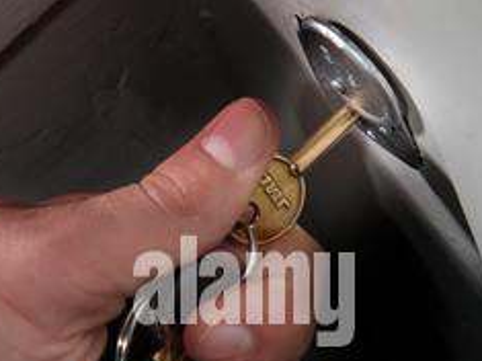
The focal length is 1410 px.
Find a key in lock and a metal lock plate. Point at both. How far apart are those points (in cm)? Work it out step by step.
Key in lock: at (353, 111), depth: about 29.5 cm
Metal lock plate: at (359, 85), depth: about 29.1 cm
Gap in the image plane: about 0.5 cm
Depth gap = 29.5 - 29.1 = 0.4 cm
Straight-line distance = sqrt(gap in the image plane^2 + depth gap^2) = sqrt(0.5^2 + 0.4^2) = 0.6 cm
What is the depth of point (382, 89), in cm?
28.3
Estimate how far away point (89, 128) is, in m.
0.406
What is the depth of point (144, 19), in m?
0.378
